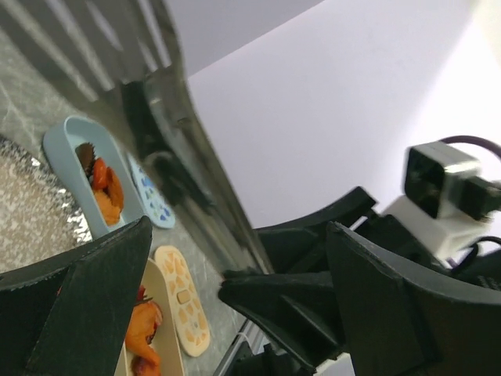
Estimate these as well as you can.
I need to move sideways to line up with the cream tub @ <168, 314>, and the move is 10.4 cm to the left.
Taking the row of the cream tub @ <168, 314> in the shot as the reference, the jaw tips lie above it.
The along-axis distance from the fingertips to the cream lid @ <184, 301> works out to 10.1 cm.
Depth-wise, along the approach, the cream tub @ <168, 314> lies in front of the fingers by 5.0 cm.
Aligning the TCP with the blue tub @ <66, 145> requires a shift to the left.
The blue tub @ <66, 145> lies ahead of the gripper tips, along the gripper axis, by 19.5 cm.
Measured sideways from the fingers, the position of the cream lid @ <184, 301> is 10.6 cm to the left.
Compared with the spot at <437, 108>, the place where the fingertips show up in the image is lower.
